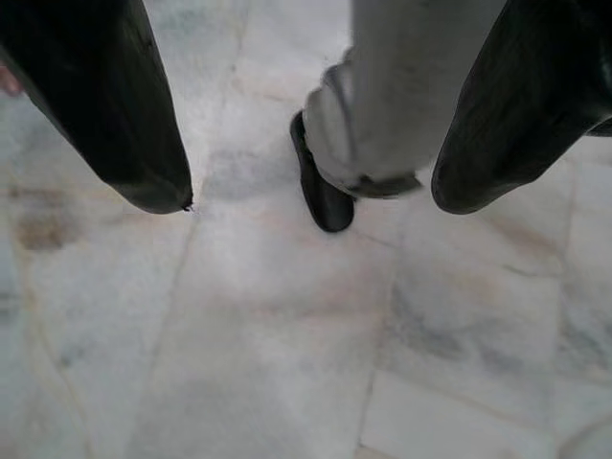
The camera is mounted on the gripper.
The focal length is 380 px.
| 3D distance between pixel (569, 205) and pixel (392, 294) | 31 centimeters. |
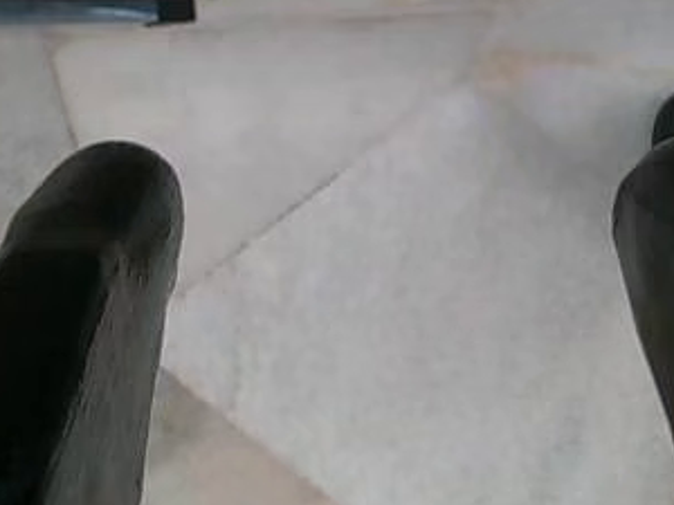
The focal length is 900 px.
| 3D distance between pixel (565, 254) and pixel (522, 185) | 5 centimeters. |
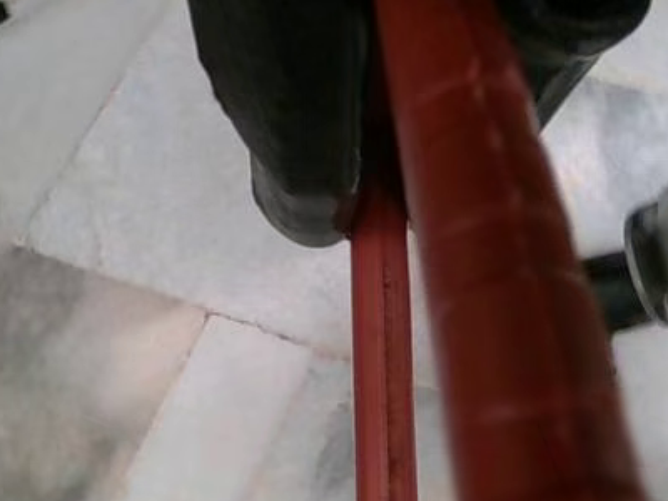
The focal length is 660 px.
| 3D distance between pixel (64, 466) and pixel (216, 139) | 35 centimeters. |
